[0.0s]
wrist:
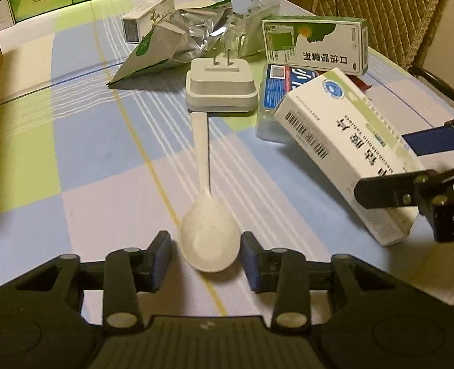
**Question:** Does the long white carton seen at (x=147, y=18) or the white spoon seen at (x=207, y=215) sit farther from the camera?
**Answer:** The long white carton.

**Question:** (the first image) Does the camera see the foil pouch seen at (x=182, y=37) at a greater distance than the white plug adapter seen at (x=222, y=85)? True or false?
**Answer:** True.

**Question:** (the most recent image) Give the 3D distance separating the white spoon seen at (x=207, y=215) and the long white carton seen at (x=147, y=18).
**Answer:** Approx. 30.3 centimetres.

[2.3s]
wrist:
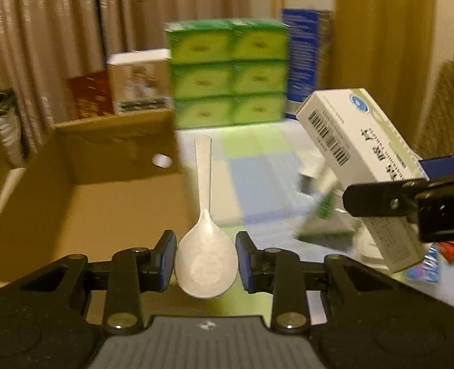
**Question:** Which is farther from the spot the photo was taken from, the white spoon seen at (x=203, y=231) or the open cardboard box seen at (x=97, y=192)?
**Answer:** The open cardboard box.

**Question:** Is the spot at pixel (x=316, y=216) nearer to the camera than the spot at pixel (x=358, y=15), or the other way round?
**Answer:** The spot at pixel (x=316, y=216).

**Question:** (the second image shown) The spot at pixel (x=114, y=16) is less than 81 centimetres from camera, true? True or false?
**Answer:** False.

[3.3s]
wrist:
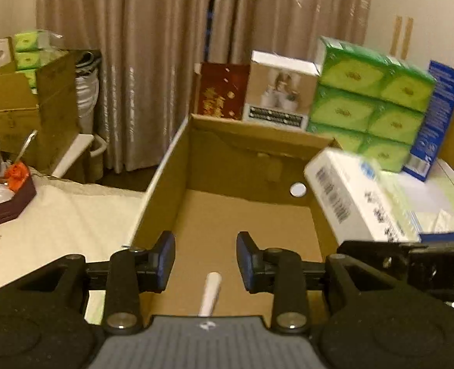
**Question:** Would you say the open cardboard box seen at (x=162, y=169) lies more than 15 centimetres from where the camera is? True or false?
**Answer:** True.

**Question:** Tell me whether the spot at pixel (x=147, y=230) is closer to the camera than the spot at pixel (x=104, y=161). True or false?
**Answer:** True.

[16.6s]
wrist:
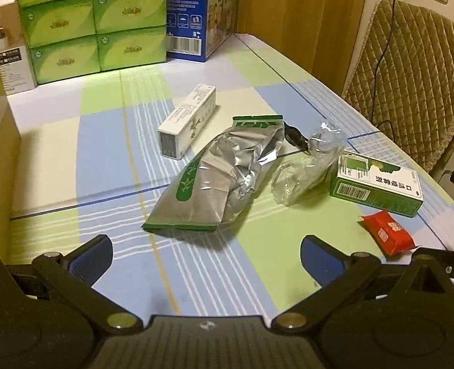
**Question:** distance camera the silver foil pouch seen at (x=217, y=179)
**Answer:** Approx. 26.7 centimetres.

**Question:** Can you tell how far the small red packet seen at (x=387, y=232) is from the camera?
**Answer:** Approx. 25.7 centimetres.

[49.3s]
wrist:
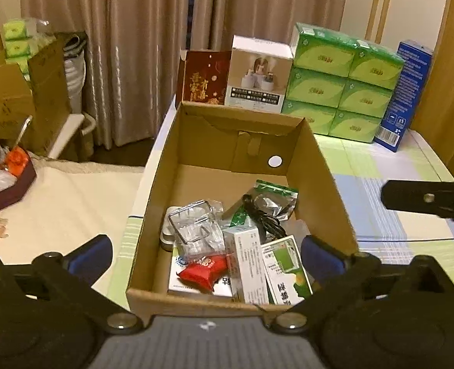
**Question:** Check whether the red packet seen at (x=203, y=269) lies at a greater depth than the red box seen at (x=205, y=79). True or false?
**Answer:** False.

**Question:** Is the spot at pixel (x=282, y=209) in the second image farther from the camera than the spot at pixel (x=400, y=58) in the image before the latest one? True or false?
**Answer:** False.

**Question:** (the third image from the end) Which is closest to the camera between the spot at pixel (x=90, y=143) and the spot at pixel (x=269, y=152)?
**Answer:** The spot at pixel (x=269, y=152).

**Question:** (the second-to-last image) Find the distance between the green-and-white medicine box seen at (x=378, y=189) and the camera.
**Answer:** Approx. 29.5 centimetres.

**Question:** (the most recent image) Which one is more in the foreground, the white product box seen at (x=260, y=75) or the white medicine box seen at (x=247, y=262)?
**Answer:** The white medicine box.

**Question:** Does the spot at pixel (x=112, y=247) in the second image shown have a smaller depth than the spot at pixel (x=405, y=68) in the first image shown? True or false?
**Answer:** True.

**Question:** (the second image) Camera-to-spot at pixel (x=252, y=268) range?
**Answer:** Approx. 11.1 centimetres.

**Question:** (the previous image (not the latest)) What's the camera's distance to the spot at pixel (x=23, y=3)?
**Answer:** Approx. 32.3 centimetres.

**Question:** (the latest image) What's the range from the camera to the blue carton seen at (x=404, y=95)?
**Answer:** Approx. 60.2 centimetres.

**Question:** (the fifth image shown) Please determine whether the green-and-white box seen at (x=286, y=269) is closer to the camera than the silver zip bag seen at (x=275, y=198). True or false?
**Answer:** True.

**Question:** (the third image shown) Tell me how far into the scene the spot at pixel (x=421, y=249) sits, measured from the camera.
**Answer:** Approx. 10.1 centimetres.

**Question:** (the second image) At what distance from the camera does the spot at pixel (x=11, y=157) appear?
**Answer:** Approx. 121.8 centimetres.

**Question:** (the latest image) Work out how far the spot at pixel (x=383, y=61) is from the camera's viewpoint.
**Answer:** Approx. 54.4 centimetres.

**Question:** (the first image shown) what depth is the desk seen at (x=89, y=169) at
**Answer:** Approx. 20.6 centimetres.

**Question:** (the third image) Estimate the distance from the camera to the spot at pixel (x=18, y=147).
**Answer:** Approx. 82.7 centimetres.

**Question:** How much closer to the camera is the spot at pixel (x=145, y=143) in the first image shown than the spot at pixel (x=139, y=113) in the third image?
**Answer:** 133.6 centimetres.

